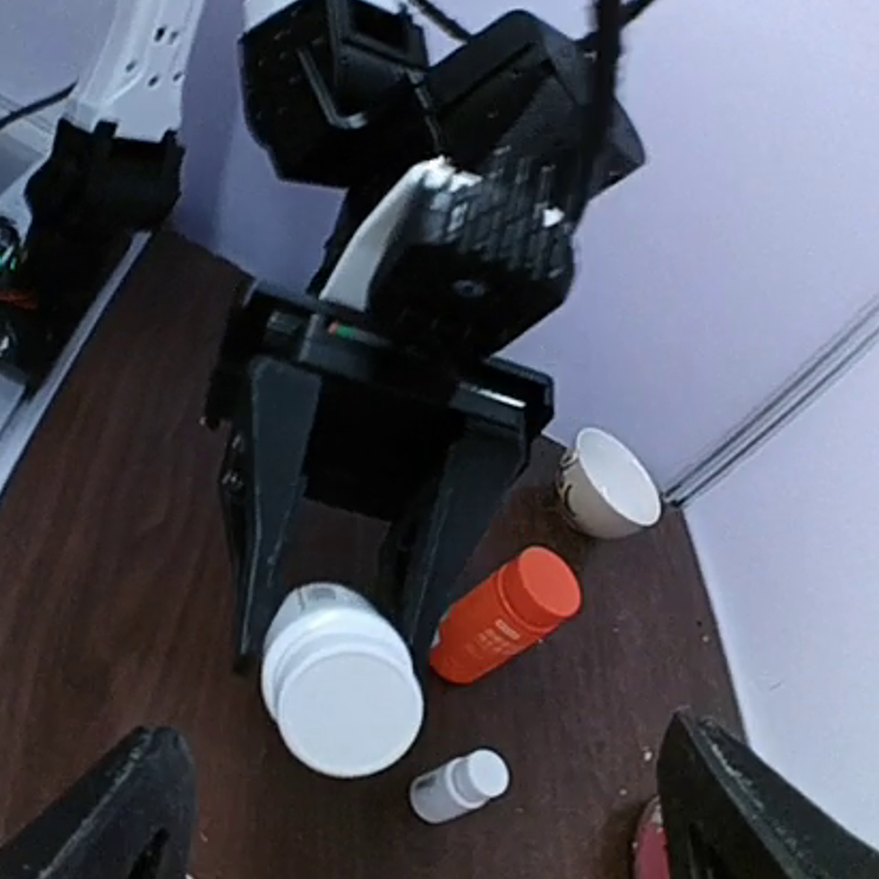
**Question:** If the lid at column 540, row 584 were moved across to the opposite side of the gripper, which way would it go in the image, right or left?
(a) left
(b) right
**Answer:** a

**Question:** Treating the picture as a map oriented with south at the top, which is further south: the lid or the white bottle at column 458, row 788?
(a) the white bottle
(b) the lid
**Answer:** b

